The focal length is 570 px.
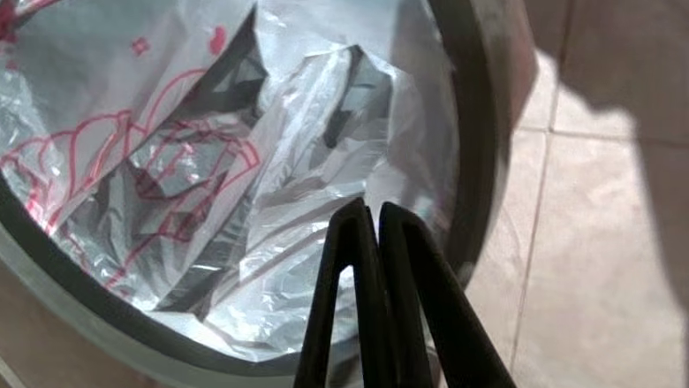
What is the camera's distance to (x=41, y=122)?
0.899 ft

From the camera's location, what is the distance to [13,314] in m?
0.875

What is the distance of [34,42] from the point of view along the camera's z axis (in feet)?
0.876

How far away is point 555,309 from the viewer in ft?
1.657

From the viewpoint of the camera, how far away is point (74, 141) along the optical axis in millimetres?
281

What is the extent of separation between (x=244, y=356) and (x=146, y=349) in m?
0.055

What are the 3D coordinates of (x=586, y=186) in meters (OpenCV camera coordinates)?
(0.187, -0.005, 0.448)

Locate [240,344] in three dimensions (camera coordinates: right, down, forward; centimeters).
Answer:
(-4.9, 7.0, 25.7)

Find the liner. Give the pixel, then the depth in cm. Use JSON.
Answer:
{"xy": [136, 100], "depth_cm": 30.2}

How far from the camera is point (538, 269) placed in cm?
49.4

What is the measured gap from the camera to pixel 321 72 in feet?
1.151

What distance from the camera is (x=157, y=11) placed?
11.82 inches

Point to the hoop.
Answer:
(31, 250)

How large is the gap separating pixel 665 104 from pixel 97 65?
0.363 m

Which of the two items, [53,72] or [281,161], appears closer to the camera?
[53,72]

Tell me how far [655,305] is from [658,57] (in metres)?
0.204

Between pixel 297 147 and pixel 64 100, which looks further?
pixel 297 147

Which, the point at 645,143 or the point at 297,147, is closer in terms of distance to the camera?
the point at 297,147
